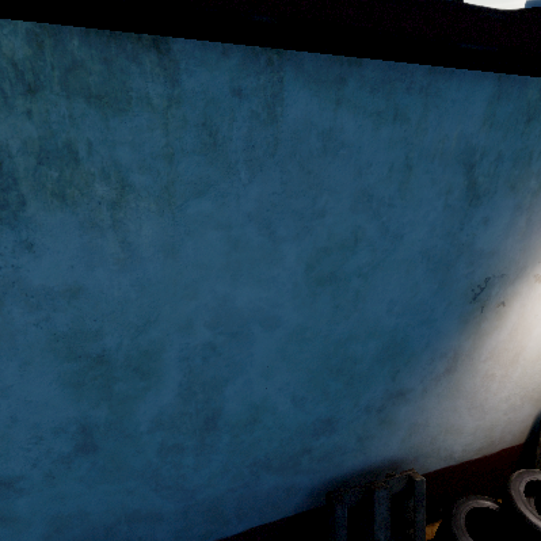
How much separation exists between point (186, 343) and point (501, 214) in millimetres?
2086

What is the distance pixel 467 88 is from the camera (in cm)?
224

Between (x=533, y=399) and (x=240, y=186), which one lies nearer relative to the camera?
(x=240, y=186)

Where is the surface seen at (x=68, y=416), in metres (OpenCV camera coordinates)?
(-1.04, 0.76, 2.31)

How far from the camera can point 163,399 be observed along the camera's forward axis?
2.45 m

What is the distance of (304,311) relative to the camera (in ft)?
8.22

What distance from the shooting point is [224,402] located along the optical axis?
8.54 feet

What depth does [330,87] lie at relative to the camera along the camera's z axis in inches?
79.3

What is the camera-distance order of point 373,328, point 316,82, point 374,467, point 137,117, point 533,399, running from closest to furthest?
point 137,117, point 316,82, point 373,328, point 374,467, point 533,399

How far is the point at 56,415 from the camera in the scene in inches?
89.9

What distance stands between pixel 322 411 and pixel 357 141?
5.82 feet

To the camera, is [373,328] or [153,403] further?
[373,328]

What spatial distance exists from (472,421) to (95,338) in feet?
10.2

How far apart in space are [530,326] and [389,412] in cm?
133

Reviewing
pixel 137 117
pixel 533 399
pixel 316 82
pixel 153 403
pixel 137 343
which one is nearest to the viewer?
pixel 137 117

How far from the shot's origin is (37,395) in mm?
2204

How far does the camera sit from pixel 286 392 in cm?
273

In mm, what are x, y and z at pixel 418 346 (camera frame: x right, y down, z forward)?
(1039, 534, 2953)

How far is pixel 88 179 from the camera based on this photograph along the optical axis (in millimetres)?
1869

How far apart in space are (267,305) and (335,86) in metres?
1.16

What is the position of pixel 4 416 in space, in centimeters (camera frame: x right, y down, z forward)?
(-129, 72, 220)

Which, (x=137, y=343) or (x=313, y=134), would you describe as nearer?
(x=313, y=134)

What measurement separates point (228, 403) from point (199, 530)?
113cm
